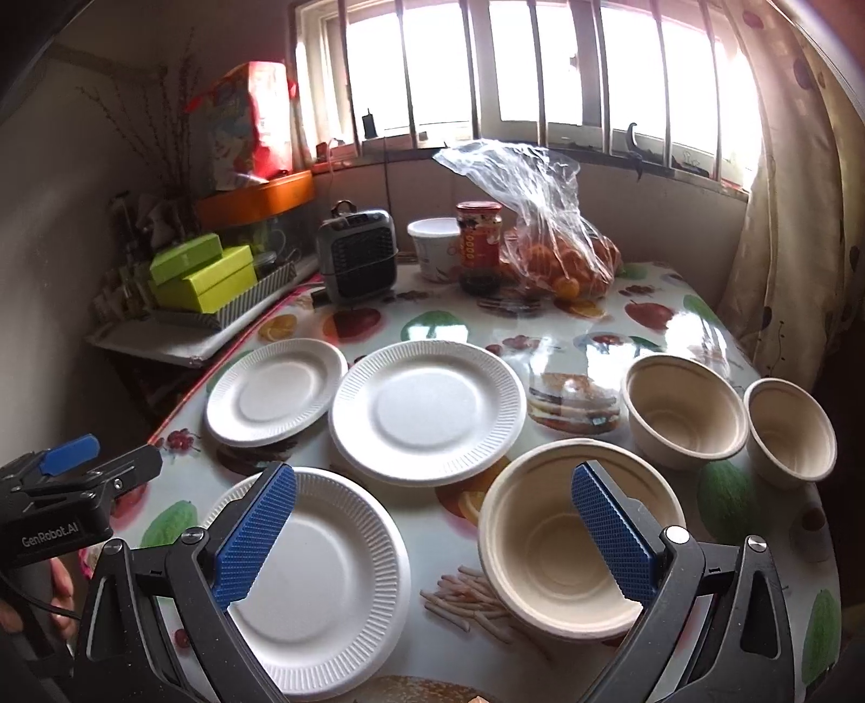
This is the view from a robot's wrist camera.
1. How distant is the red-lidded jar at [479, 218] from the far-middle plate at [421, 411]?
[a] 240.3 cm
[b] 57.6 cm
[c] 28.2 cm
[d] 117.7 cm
[c]
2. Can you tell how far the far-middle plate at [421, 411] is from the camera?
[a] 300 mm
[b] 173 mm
[a]
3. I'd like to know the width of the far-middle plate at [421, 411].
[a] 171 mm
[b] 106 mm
[a]
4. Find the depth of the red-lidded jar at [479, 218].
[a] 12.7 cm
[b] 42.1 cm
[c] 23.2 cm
[b]
